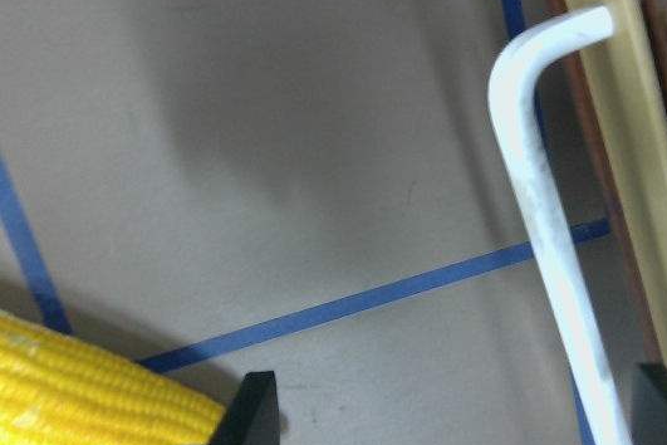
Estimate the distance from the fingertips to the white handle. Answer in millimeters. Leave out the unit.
106
